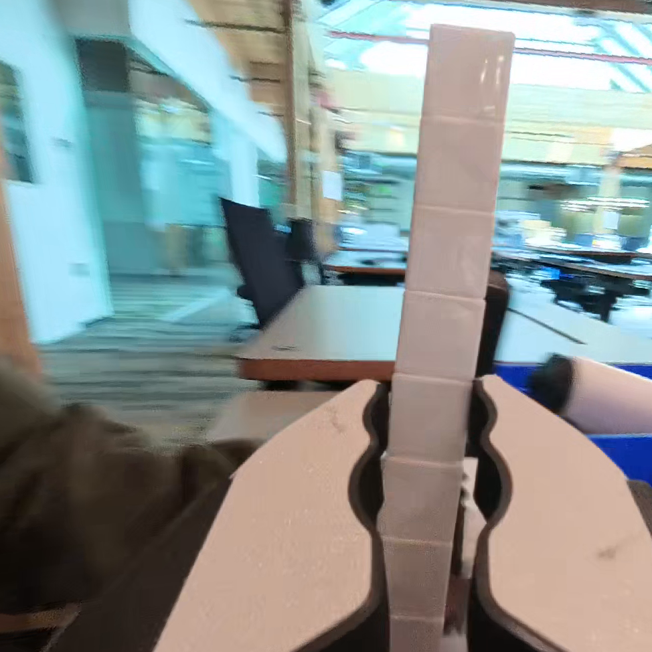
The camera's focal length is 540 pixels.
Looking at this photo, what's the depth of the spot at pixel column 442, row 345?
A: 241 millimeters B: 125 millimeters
B
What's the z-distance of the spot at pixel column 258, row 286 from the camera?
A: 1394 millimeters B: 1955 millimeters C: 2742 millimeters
A
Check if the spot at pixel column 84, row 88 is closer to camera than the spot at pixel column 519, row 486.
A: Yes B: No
B
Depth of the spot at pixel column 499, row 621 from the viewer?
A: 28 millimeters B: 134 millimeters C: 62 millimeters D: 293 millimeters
C
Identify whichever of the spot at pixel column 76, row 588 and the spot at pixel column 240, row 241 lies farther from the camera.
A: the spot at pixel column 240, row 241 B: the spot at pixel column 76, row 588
A
